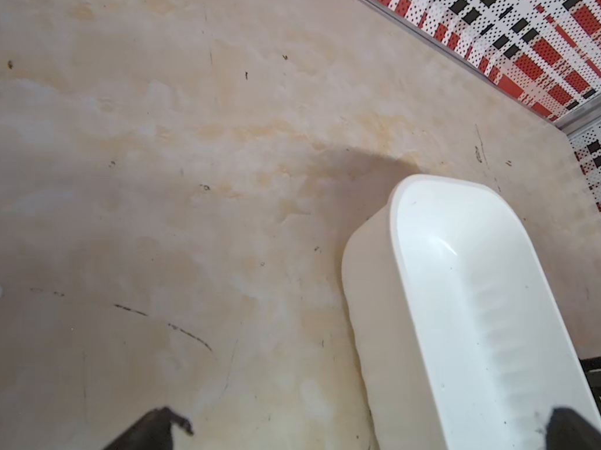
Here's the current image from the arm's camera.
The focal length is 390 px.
| range to pixel [183, 229] | 0.217 m |
| range to pixel [311, 122] | 0.303 m |
| range to pixel [341, 165] | 0.303 m |
